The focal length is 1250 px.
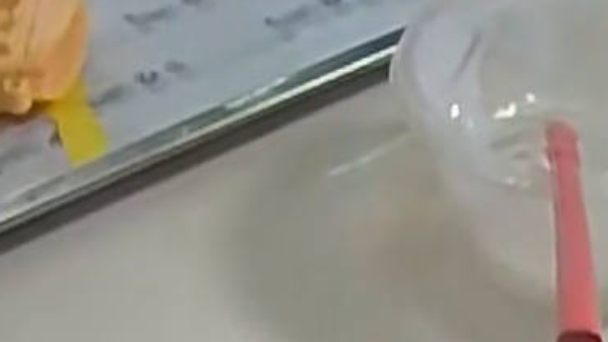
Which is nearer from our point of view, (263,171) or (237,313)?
(237,313)

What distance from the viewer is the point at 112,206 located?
0.423m

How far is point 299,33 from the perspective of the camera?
1.638 feet

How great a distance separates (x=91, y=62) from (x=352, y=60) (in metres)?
0.108

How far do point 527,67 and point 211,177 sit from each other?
11.6cm

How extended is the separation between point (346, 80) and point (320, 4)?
6.8 centimetres

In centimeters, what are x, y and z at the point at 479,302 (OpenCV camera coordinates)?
(5.2, 3.9, 36.9)

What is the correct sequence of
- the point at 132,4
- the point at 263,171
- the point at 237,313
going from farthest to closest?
the point at 132,4
the point at 263,171
the point at 237,313

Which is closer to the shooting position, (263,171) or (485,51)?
(485,51)

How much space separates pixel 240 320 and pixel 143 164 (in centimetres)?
6.6

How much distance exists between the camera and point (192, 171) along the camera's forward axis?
1.429ft

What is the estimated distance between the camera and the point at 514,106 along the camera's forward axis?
1.359 feet

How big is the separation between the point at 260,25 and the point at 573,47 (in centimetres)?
14.2

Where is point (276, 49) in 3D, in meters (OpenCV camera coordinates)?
(-0.011, -0.048, 0.491)

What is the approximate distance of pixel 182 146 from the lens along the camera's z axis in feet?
1.390

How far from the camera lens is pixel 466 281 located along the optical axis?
37.8 centimetres

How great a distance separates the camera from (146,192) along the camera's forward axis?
0.429 meters

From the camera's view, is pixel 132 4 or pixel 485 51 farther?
pixel 132 4

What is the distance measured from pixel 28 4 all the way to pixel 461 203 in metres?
0.192

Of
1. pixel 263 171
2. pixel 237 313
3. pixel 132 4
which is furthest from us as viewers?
pixel 132 4

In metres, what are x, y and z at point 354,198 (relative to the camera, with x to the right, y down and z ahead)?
(0.018, 0.010, 0.440)

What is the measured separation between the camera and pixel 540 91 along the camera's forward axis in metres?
0.416

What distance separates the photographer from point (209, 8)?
52.2 cm
